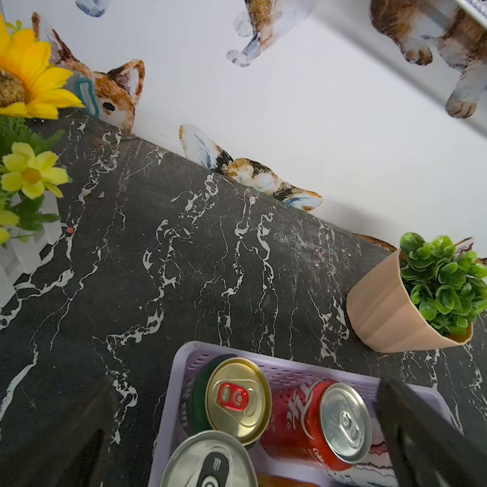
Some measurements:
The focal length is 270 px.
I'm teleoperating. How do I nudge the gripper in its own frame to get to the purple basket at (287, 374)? 37 millimeters to the right; 149 millimeters down; 123 millimeters forward.
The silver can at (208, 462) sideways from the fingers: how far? 25 millimeters to the left.
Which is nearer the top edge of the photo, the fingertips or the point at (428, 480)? The fingertips.
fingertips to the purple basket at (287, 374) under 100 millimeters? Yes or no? No.
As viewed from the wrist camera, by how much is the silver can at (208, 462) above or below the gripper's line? 96 millimeters down.
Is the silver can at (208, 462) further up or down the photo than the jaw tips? Down.
